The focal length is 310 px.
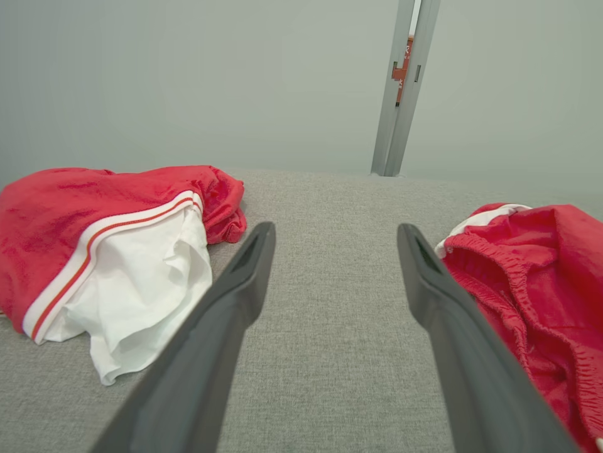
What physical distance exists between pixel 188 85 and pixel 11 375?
2.030 ft

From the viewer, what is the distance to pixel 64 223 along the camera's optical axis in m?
0.232

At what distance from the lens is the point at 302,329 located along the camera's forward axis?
0.734 feet

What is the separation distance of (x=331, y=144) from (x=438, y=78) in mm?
278

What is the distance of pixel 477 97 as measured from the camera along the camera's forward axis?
0.654 meters

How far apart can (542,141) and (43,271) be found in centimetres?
95.3

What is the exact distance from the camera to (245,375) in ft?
0.650

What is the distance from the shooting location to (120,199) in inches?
9.61

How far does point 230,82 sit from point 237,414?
2.120 feet

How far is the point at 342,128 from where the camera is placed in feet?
2.317

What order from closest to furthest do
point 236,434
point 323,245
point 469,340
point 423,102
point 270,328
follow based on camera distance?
point 469,340 < point 236,434 < point 270,328 < point 323,245 < point 423,102

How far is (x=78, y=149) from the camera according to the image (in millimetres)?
753

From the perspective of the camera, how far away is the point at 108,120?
0.714 meters

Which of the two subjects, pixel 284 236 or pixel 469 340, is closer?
pixel 469 340

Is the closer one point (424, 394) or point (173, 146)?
point (424, 394)

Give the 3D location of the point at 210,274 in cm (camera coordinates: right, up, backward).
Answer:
(-6.2, -3.2, -21.5)

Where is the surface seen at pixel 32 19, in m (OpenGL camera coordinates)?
(-0.532, 0.409, -0.601)

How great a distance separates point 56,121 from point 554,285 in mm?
950

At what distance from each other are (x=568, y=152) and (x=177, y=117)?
3.181ft

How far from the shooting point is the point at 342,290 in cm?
25.3

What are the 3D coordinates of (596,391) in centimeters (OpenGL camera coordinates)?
(17.6, -10.0, -16.5)

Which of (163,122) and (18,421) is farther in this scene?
(163,122)

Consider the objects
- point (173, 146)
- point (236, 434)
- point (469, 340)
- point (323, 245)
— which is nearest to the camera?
point (469, 340)
